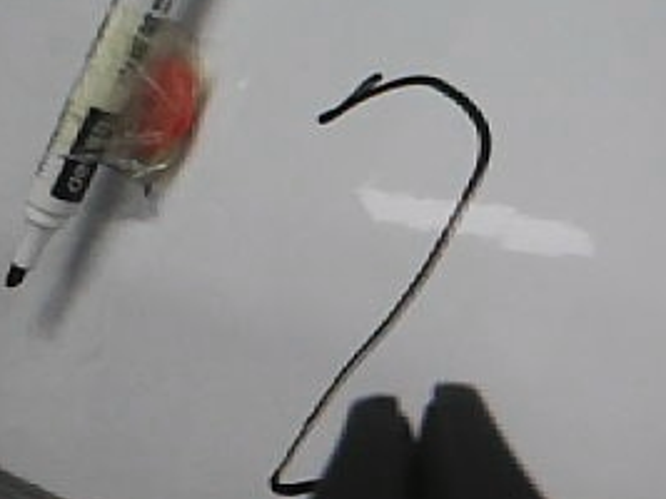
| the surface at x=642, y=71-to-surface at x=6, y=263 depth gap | 131 mm |
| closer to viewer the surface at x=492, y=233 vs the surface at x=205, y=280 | The surface at x=492, y=233 |
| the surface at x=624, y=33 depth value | 273 mm |
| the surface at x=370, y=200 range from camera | 312 mm |
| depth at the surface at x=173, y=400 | 345 mm |
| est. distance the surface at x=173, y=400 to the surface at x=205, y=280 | 34 mm |
